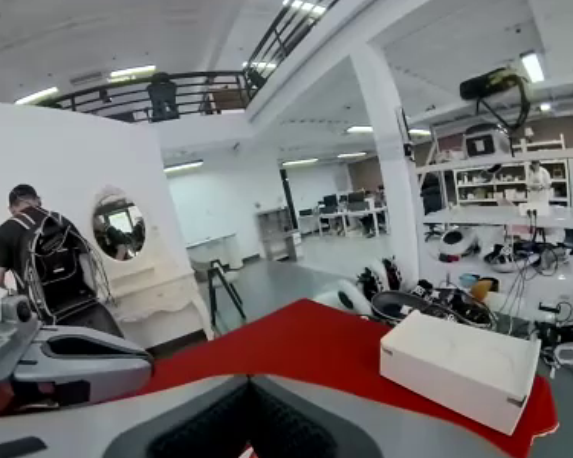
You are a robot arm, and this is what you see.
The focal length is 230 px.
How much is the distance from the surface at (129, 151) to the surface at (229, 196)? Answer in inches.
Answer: 125.7 inches
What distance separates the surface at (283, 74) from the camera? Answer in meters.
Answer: 2.772 meters
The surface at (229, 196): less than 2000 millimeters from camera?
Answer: nope
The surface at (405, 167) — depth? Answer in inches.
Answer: 76.8 inches
